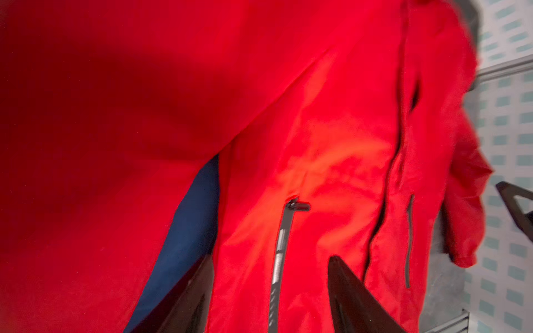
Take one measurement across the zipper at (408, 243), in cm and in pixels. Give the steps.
Actual span ≈ 17.2 cm
Endpoints: (407, 288), (411, 195)
Apparent span = √((411 − 407)² + (288 − 195)²) = 93 px
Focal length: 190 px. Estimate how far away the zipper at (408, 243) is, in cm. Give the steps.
Depth = focal length × actual span ÷ apparent span = 190 × 17.2 ÷ 93 = 35.1 cm
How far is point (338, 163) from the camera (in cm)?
21.2
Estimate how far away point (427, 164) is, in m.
0.347
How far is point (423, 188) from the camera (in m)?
0.362
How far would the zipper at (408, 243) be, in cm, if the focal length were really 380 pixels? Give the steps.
Depth = focal length × actual span ÷ apparent span = 380 × 17.2 ÷ 93 = 70.3 cm
